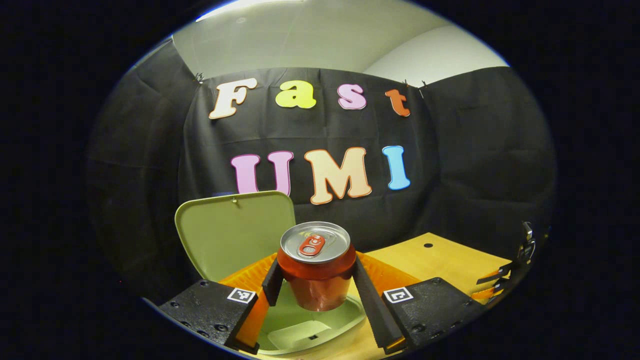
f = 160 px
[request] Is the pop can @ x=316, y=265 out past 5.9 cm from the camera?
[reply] Yep
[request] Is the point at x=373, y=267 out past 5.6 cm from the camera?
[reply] Yep
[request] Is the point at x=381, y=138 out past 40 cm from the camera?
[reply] Yep
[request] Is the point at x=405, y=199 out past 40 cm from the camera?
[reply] Yep
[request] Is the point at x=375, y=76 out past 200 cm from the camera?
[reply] Nope
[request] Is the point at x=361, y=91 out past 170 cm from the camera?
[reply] Nope
